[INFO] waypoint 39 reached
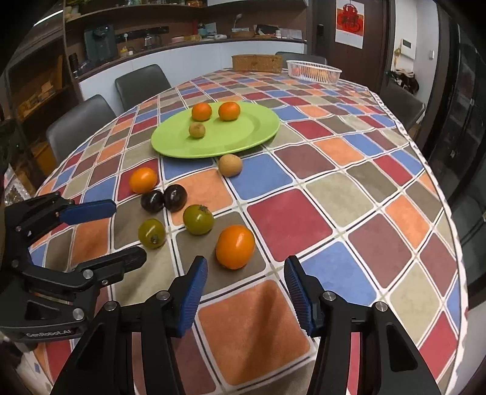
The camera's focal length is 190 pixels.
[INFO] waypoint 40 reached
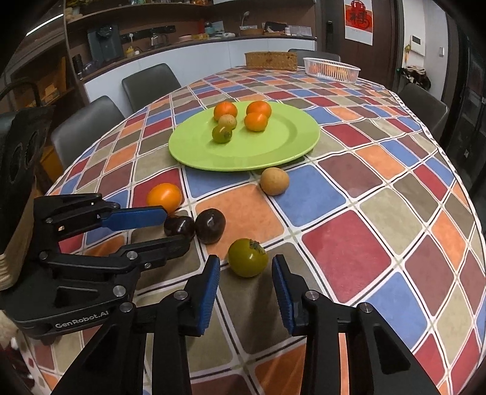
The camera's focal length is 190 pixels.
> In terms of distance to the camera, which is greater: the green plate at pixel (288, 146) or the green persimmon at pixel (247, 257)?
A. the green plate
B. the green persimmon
A. the green plate
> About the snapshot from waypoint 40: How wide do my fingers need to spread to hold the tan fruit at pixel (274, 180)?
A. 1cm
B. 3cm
B. 3cm
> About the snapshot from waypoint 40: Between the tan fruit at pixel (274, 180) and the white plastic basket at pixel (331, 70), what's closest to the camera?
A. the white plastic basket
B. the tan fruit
B. the tan fruit
